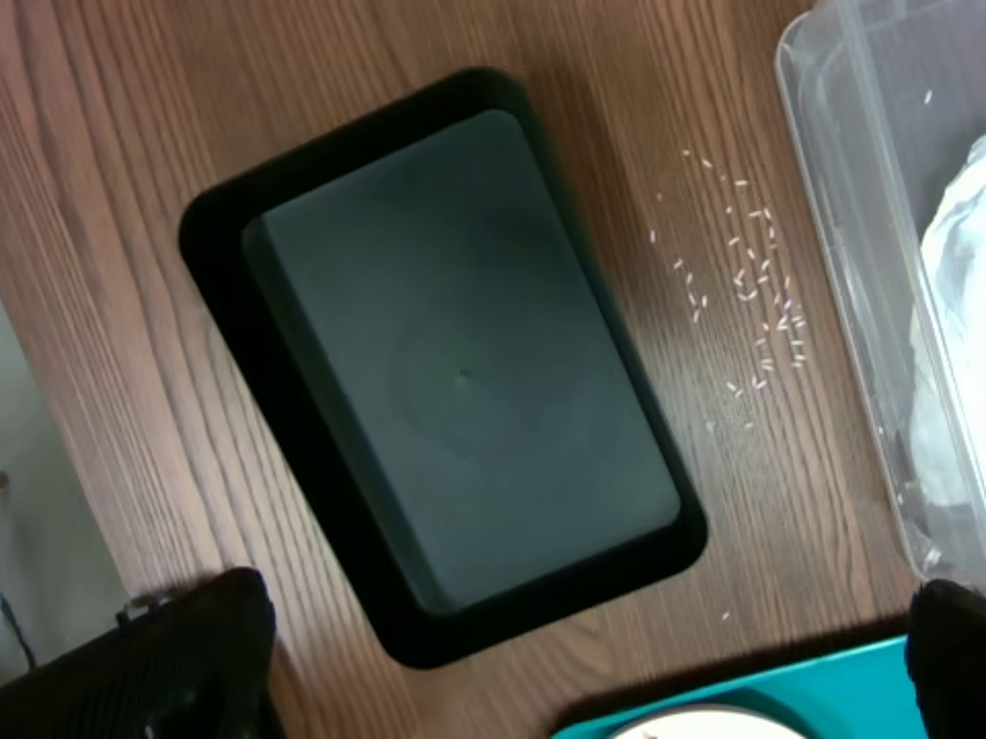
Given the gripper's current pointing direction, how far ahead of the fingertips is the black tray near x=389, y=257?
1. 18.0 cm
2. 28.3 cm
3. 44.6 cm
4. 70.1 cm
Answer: 2. 28.3 cm
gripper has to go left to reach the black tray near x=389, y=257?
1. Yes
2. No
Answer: 1. Yes
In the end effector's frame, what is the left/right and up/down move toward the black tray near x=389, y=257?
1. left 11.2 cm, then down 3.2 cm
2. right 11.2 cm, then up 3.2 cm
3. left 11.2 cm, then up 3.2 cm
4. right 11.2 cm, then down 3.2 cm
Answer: 1. left 11.2 cm, then down 3.2 cm
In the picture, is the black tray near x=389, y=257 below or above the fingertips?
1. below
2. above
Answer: 2. above
